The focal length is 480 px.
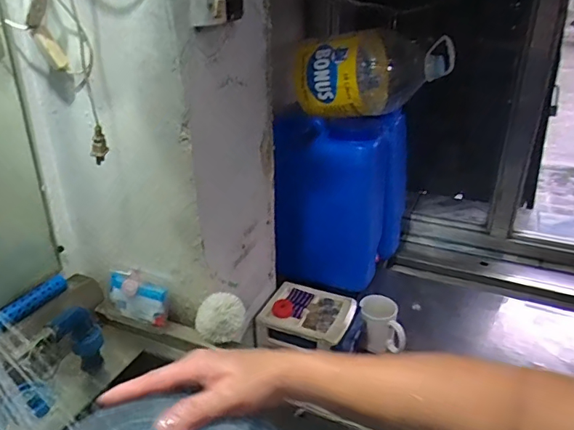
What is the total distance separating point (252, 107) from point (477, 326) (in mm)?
728

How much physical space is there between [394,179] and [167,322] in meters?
0.706

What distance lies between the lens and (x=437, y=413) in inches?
15.39

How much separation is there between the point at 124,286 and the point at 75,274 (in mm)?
119

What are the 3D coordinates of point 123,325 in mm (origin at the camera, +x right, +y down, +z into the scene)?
(-259, 175, 761)

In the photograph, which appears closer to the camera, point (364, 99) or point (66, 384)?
point (66, 384)

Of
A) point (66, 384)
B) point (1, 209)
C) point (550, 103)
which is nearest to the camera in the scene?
point (66, 384)

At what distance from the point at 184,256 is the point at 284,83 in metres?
0.561

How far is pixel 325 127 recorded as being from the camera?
3.568 feet

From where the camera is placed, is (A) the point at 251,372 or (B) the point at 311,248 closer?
(A) the point at 251,372

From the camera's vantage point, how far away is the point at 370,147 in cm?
105.8

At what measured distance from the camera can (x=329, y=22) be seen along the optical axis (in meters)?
1.250

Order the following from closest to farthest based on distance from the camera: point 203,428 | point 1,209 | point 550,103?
1. point 203,428
2. point 1,209
3. point 550,103

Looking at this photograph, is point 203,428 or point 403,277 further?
point 403,277

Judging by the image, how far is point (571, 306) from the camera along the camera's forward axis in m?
1.175

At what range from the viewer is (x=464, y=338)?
106.9cm

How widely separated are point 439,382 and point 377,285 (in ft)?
2.710

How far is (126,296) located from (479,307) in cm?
80.7

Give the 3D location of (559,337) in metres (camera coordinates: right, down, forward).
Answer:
(0.609, 0.274, 1.076)

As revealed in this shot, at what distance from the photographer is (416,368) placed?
1.358 ft

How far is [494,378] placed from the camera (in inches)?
15.53

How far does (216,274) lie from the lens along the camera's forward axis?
2.450 feet

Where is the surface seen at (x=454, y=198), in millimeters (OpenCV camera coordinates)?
(578, -56, 1660)
